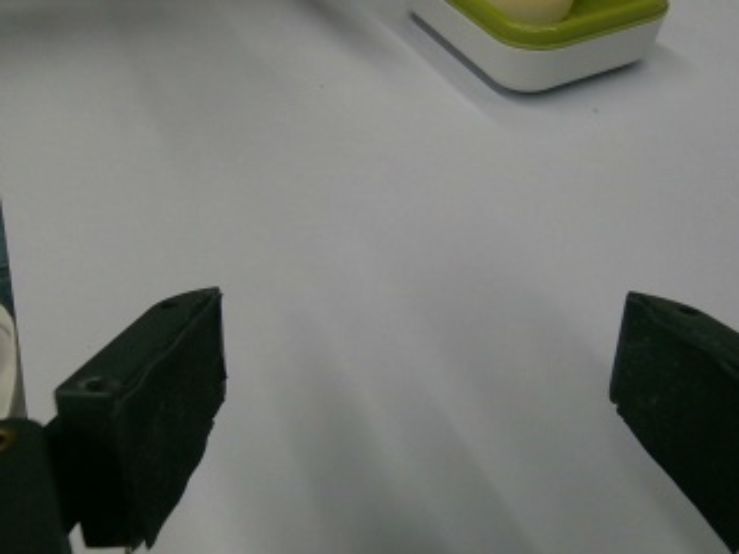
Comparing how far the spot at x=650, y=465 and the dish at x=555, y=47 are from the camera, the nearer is the spot at x=650, y=465.
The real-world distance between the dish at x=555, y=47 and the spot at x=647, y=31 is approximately 5 centimeters.
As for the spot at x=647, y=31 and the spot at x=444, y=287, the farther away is the spot at x=647, y=31.
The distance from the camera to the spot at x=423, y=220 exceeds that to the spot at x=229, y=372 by 4 centimeters.
